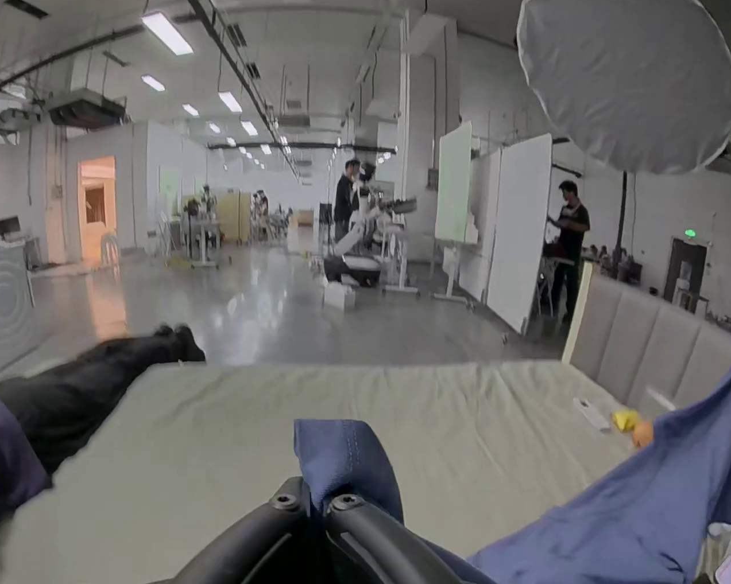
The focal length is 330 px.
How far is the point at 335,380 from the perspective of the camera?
2.912 ft

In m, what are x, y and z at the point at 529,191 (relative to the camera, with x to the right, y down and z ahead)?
(1.487, -0.929, 2.697)

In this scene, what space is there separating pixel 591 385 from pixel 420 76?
616.5cm

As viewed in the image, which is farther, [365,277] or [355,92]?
[355,92]

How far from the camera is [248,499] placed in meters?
0.44

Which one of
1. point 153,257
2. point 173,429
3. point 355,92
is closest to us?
point 173,429

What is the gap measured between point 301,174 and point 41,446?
24.002 feet

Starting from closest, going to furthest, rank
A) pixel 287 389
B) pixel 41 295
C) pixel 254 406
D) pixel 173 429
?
pixel 173 429, pixel 254 406, pixel 287 389, pixel 41 295

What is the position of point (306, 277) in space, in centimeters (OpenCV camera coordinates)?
(-80.0, -20.9, 446.7)

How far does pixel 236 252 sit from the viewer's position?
20.398 feet

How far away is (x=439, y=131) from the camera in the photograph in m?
5.58

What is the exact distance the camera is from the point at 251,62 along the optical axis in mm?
5993

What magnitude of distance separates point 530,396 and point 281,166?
23.811 ft

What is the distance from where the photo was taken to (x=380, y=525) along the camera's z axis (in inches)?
2.73

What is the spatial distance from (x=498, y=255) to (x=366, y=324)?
1.65m

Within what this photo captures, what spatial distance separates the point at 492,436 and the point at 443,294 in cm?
343.9

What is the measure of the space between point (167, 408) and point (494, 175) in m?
3.75

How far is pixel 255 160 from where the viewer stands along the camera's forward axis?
6.81m

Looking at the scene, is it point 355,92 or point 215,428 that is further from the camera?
point 355,92

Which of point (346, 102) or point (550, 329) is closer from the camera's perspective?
point (550, 329)

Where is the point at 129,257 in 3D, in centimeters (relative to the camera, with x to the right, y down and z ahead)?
(-469.2, -86.2, 544.5)

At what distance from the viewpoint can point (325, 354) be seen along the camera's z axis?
220.2 centimetres

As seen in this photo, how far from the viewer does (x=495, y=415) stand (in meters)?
0.77
